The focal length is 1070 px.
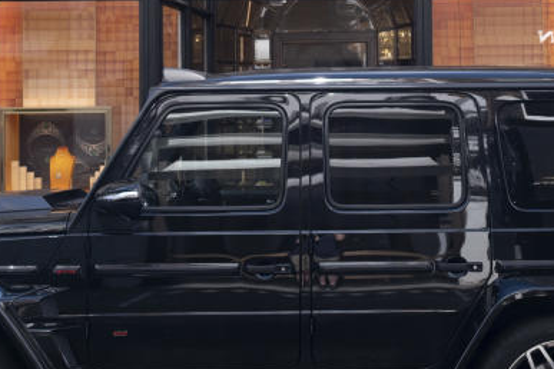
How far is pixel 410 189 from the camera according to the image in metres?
5.11

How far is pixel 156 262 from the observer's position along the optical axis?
16.8ft

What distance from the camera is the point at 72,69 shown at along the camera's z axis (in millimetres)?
9693

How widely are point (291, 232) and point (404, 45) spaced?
15.6ft

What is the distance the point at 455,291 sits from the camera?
5.05 m

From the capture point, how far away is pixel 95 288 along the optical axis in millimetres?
5136

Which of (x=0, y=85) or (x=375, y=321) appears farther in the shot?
(x=0, y=85)

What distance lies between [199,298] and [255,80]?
1.07m

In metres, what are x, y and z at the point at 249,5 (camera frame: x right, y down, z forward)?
(-0.25, -1.62, 9.56)

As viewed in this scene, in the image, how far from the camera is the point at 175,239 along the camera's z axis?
5101mm

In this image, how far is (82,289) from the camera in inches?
202

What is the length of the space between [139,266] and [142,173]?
1.42 ft

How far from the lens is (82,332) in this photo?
515cm

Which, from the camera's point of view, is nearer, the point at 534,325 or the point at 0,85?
the point at 534,325

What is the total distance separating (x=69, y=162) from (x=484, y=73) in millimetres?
5371

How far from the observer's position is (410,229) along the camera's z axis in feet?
16.6

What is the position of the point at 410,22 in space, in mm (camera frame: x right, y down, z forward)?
(1194, -1455, 9448)

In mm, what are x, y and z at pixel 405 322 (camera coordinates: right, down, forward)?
(607, 645, 5068)

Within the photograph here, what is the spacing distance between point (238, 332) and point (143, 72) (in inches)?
191

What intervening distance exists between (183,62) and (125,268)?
474cm
